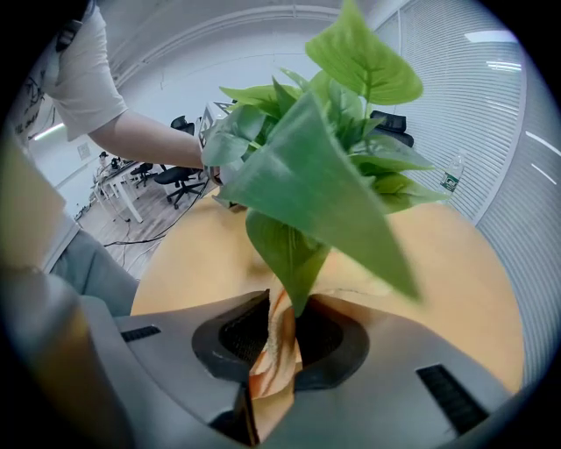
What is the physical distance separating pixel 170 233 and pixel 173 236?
16 mm

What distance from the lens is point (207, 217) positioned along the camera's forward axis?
9.38 inches

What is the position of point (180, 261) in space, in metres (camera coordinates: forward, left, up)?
(0.172, 0.161, -0.058)

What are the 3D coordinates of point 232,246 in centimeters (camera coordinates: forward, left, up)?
(19.5, 7.8, -3.5)

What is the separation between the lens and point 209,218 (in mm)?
236

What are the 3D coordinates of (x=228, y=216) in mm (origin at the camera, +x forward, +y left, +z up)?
(242, 105, 16)

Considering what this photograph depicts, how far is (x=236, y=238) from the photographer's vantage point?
0.207m

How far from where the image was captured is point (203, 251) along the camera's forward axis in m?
0.187

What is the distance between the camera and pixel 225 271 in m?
0.168

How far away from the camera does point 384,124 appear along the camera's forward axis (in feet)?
2.746

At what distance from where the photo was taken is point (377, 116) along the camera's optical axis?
835mm

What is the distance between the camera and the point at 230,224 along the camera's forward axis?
8.97 inches

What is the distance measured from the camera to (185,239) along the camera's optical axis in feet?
0.657
